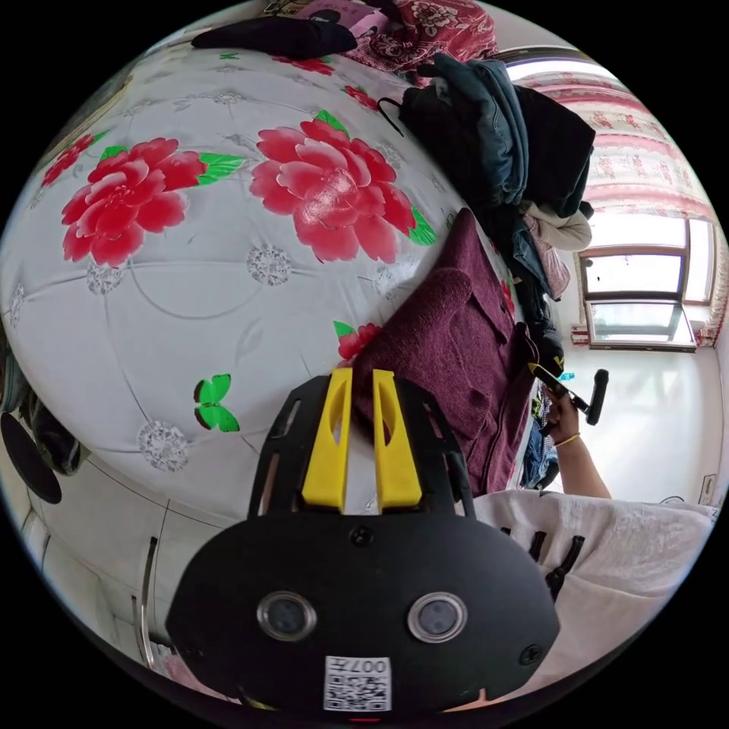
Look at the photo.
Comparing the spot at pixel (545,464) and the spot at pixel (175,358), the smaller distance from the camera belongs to the spot at pixel (175,358).
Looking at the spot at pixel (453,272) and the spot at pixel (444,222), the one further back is the spot at pixel (444,222).
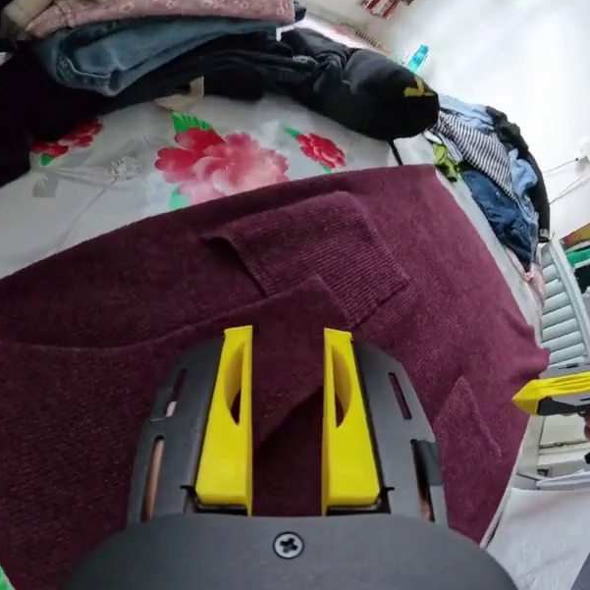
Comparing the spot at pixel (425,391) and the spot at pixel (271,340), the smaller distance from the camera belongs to the spot at pixel (271,340).
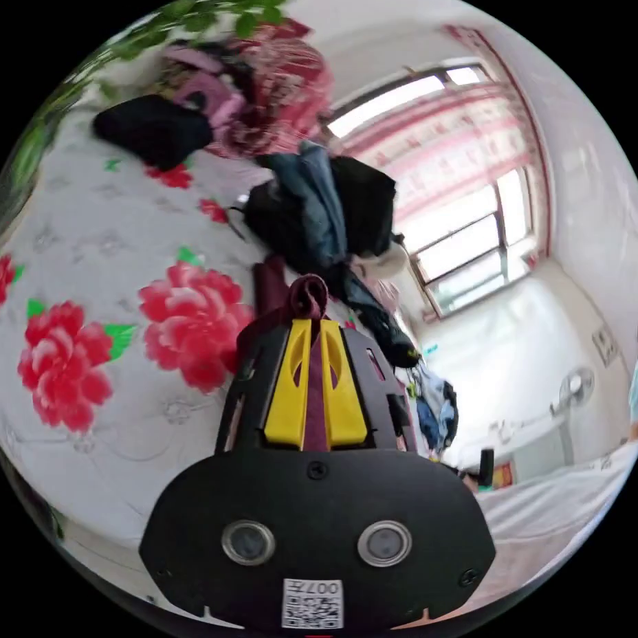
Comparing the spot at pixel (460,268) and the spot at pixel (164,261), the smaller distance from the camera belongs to the spot at pixel (164,261).
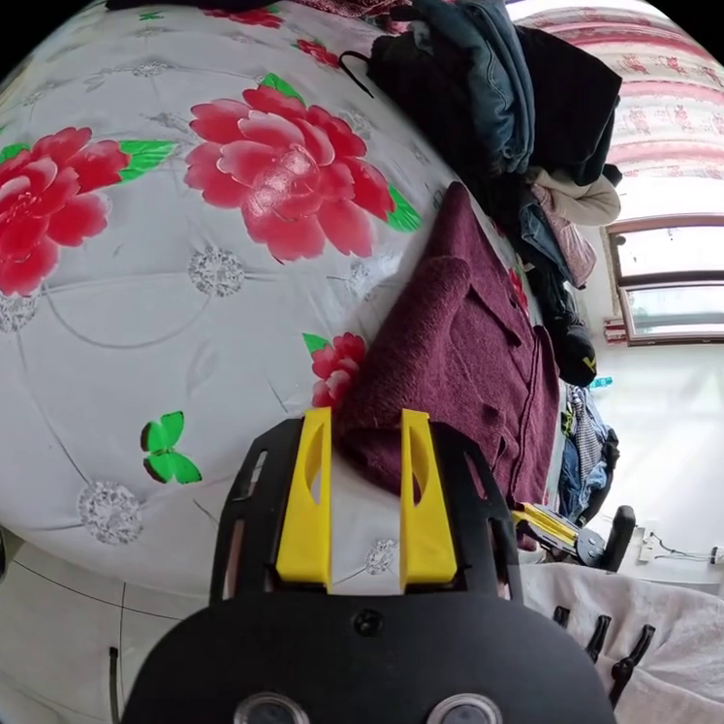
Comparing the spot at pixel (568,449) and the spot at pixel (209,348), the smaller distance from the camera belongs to the spot at pixel (209,348).
